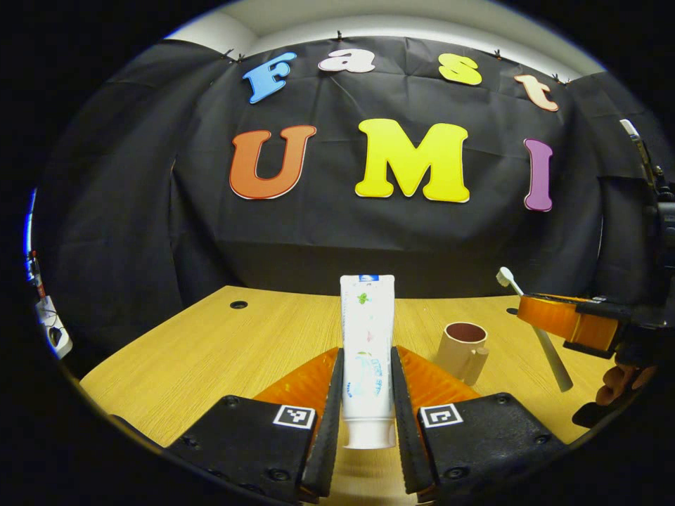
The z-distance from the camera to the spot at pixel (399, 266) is 0.63 meters.
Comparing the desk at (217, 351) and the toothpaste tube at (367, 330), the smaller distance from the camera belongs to the toothpaste tube.
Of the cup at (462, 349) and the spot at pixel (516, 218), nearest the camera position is the cup at (462, 349).
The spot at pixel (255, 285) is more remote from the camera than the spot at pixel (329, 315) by 0.16 meters.
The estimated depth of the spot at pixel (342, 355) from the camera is 0.13 meters.
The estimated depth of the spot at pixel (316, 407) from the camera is 0.07 meters.
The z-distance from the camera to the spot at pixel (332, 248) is 0.64 meters.
